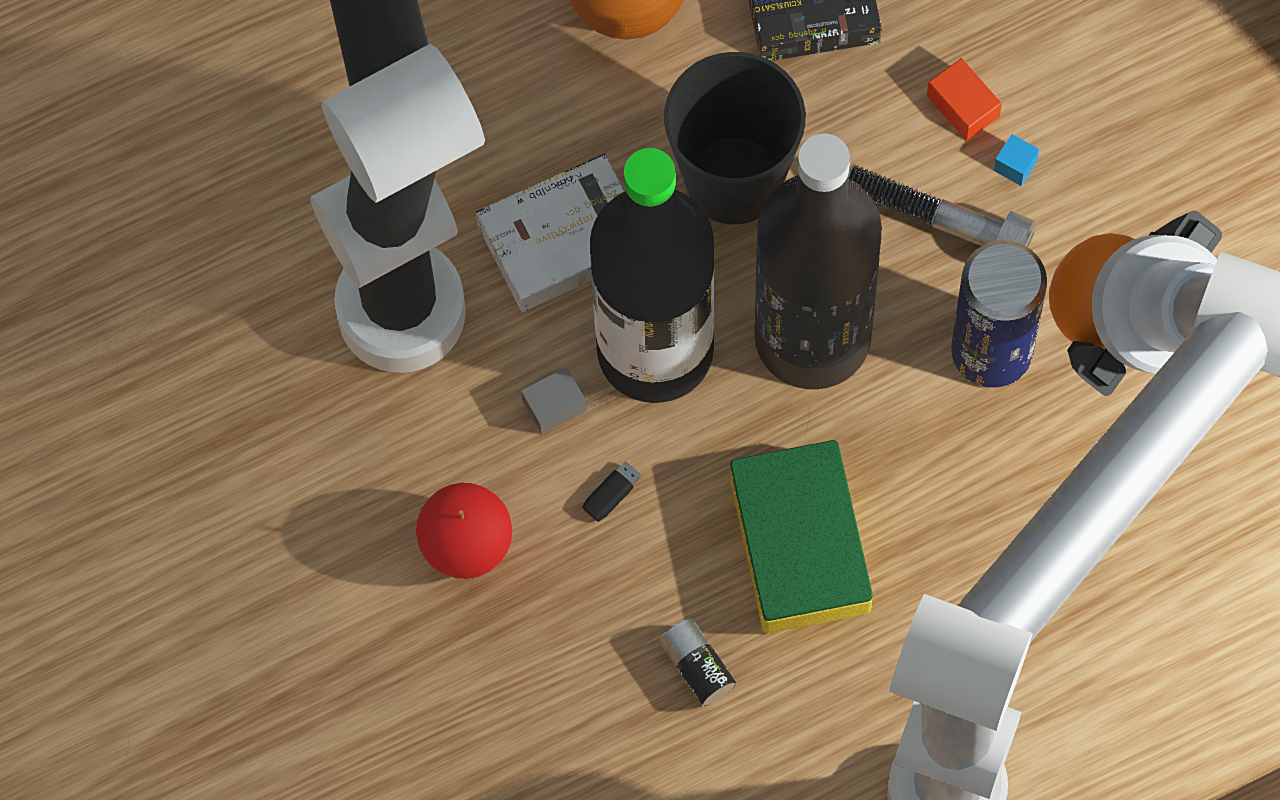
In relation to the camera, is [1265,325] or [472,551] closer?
[1265,325]

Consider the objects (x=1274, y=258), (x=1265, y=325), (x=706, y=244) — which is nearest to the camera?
(x=1265, y=325)

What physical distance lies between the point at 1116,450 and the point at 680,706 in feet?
1.564

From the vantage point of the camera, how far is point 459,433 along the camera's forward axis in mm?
2912

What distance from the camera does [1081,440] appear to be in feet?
9.528

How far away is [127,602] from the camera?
2.877 meters

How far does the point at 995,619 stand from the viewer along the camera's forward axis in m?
2.399

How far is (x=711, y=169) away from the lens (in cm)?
296.6

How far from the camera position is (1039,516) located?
2.448 metres

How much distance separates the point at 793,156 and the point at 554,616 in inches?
12.97

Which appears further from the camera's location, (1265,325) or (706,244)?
(706,244)

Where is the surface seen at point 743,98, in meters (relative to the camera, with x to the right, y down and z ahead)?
(0.067, -0.195, 2.927)

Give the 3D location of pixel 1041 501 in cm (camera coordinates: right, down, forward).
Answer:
(25.7, 6.5, 289.1)

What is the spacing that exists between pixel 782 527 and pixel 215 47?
1.676 ft

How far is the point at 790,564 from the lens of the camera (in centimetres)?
284.3

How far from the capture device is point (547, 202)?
2.937 m

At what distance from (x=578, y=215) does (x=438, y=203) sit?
0.201m

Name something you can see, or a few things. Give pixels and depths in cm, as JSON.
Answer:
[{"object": "bottle", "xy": [653, 284], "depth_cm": 273.0}, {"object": "cup", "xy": [734, 132], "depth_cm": 296.7}]
